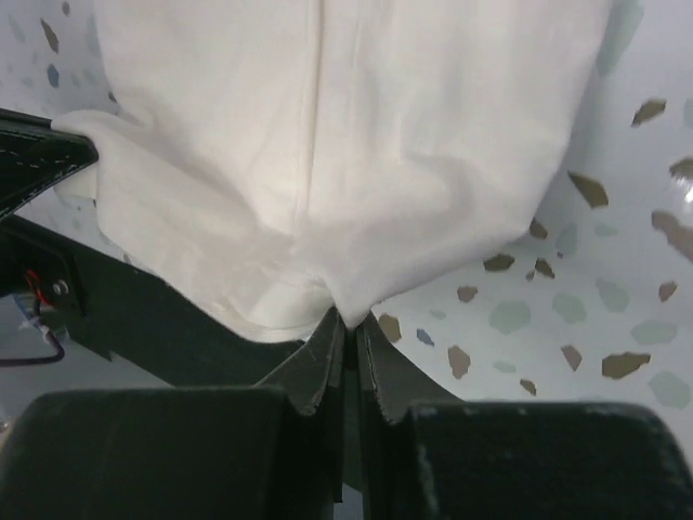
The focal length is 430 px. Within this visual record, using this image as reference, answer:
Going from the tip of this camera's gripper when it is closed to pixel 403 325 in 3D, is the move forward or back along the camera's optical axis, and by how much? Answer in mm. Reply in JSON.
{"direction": "forward", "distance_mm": 81}

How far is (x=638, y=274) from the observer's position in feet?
0.536

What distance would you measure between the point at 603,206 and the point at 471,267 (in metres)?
0.059

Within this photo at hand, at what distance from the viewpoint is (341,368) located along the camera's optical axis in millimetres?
94

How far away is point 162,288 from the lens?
0.325 m

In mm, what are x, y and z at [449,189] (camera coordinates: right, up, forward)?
(38, 31, 169)

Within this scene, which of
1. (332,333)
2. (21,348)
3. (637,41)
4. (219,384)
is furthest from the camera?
(21,348)

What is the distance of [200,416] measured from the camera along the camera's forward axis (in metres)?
0.033

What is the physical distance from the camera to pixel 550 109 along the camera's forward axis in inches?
5.82

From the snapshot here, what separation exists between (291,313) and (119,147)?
0.131 m

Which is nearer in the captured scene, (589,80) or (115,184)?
(589,80)

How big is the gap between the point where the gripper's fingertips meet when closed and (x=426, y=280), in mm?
45

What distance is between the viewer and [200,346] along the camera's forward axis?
0.330 metres

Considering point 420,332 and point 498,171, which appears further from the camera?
point 420,332

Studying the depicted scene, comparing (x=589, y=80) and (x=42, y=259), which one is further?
(x=42, y=259)

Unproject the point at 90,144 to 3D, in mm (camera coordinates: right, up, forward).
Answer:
(-132, 61, 210)

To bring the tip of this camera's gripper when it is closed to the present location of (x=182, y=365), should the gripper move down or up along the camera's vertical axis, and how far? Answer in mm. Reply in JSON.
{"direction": "down", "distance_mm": 65}

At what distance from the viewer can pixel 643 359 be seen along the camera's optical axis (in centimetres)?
17.6

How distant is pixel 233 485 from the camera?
1.16 inches

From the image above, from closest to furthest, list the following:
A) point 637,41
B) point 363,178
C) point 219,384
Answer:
point 637,41 → point 363,178 → point 219,384

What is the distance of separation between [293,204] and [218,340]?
15.3cm

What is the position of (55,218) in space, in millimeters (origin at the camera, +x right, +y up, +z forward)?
(-259, 42, 365)

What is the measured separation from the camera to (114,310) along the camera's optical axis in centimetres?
37.5

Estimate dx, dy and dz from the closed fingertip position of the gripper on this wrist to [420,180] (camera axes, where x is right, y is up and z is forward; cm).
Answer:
(2.8, 5.3, 2.6)

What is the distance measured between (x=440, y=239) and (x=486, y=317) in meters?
0.056

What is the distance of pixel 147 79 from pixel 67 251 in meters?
0.218

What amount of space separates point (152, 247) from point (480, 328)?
172mm
